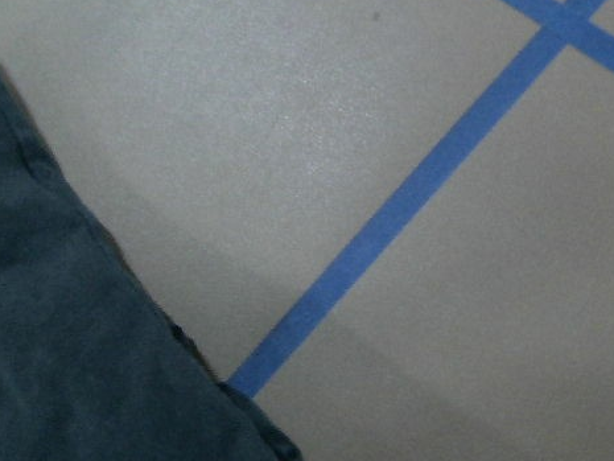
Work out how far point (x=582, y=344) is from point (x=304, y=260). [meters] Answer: 0.086 meters.
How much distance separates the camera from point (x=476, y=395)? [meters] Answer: 0.171 meters.
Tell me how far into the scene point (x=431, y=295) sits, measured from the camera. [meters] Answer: 0.182 meters.
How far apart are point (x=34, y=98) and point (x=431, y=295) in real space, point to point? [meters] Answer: 0.167 meters.
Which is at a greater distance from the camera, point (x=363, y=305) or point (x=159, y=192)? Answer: Point (x=159, y=192).
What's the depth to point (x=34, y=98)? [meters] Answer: 0.239 meters.
